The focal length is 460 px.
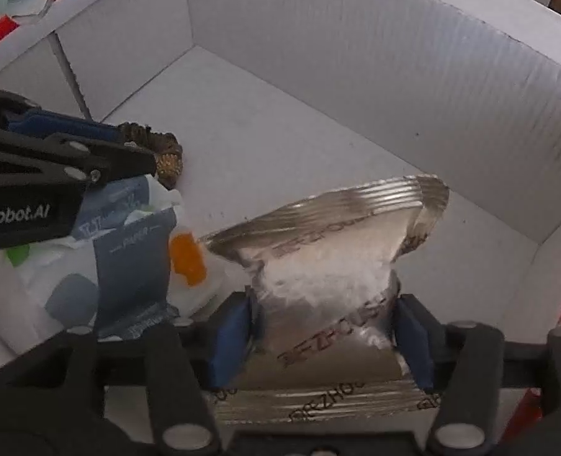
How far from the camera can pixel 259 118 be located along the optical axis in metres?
0.28

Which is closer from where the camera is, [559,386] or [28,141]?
[559,386]

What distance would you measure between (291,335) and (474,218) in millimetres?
157

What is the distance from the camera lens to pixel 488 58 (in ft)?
0.58

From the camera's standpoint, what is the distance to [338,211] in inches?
5.69

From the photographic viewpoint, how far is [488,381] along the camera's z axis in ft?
0.23

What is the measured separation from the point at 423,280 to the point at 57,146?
0.18 metres

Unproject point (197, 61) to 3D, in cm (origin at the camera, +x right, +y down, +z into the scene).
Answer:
(-6.1, -11.8, 31.2)

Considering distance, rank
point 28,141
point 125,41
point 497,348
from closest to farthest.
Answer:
point 497,348 < point 28,141 < point 125,41

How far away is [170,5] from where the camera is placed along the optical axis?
0.906ft

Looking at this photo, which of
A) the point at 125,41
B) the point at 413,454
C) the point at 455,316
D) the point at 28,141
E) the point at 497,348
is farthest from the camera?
the point at 125,41

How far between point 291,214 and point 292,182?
118mm

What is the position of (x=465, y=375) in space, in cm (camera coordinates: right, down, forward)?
(3.2, 2.6, 7.3)

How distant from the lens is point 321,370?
13.4cm

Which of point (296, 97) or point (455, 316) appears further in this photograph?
point (296, 97)

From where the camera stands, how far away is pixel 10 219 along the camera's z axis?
0.323 feet

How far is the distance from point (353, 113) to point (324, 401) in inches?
7.15

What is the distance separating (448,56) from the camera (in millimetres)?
192

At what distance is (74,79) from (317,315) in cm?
21.1

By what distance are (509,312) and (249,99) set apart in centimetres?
20.3

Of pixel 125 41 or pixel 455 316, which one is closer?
pixel 455 316

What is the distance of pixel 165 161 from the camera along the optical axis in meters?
0.26

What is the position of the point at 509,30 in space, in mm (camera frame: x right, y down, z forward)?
(191, -166, 331)
